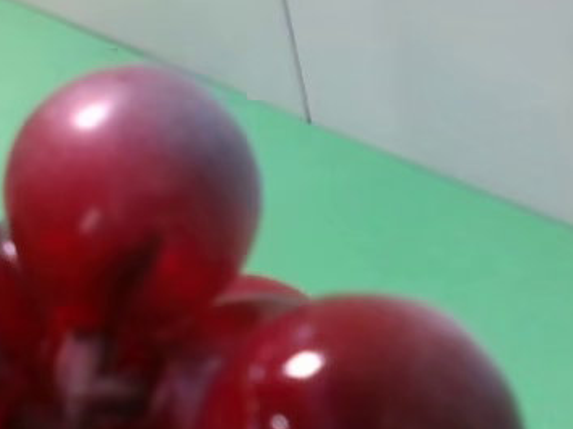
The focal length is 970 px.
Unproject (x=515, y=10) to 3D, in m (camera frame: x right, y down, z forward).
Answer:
(0.091, -0.081, 0.404)

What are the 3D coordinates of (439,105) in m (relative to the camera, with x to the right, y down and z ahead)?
(0.073, -0.052, 0.474)

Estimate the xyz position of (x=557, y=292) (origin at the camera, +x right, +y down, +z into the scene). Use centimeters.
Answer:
(12.0, 3.5, 43.7)

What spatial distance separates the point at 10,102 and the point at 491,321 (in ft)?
1.192

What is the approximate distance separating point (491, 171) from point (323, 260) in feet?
0.298

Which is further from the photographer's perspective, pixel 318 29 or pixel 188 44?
pixel 188 44

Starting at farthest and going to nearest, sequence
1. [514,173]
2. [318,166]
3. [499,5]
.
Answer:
[318,166]
[514,173]
[499,5]

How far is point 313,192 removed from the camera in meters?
0.522

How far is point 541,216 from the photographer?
18.58 inches

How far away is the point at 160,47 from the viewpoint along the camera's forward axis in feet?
2.087

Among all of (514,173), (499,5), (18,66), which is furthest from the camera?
(18,66)

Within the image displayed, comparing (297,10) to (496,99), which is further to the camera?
(297,10)

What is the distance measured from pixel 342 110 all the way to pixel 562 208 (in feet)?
0.439

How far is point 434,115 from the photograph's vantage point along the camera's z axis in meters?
0.481

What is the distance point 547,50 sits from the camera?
0.405 metres

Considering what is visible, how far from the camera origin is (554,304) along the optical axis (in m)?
0.432

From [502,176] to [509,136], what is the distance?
0.028m

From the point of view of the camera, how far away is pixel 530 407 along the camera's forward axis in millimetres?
394

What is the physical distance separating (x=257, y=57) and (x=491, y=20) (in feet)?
0.599

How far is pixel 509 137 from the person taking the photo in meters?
0.452

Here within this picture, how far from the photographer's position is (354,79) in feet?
1.670

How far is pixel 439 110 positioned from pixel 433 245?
0.065 metres

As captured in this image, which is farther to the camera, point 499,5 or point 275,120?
point 275,120
